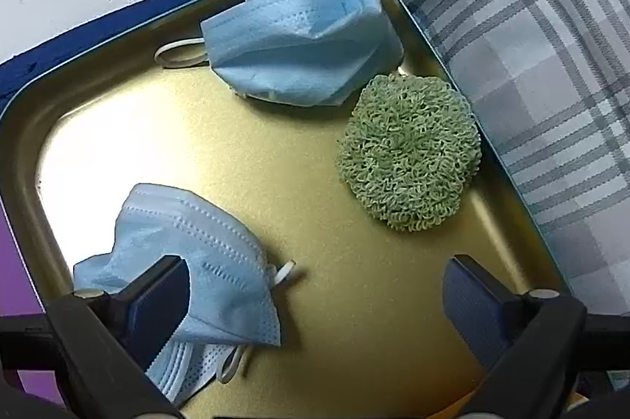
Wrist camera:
Is pulling the blue mask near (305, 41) to the left in the photo a way to move it away from the green scrubber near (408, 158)? Yes
From the camera's view, the space between the blue mask and the green scrubber lies on which side of the green scrubber, right or left? Left
If the image is revealed gradually from the bottom up, which of the green scrubber or the blue mask appears last? The blue mask
